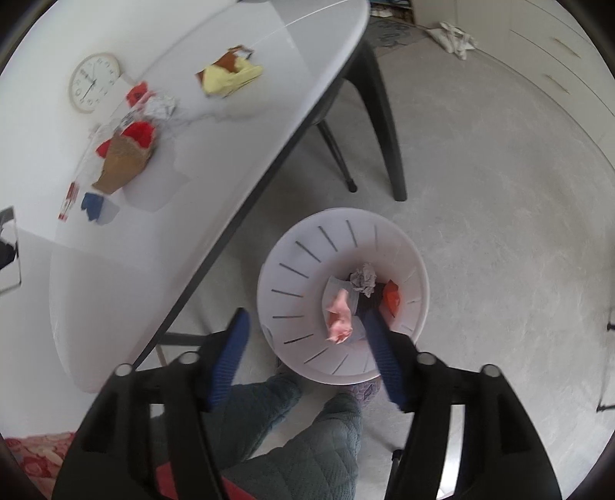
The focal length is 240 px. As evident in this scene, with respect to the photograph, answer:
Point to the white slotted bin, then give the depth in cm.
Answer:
(303,265), 43.7 cm

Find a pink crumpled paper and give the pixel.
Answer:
[340, 315]

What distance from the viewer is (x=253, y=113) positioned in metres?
0.147

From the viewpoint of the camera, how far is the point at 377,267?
47.5 cm

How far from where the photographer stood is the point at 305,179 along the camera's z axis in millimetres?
1012

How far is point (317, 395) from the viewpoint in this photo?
2.481ft

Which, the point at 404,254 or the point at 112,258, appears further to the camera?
the point at 404,254

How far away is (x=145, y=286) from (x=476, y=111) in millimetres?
1353

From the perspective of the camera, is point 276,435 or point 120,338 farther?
point 276,435

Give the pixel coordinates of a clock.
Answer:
(93,82)

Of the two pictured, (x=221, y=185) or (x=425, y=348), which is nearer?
(x=221, y=185)

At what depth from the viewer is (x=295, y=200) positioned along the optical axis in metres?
1.000

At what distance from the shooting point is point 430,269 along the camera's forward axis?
0.738 m

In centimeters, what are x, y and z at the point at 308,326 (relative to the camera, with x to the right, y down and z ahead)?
(0.2, 14.1, 43.9)

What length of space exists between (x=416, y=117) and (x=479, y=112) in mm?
357

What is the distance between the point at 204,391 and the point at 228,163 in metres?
0.130

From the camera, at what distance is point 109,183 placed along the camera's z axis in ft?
0.572

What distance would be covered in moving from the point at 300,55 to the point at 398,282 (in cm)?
41.5

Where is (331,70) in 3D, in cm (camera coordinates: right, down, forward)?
(1.8, -13.4, 13.5)

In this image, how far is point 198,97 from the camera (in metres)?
0.197
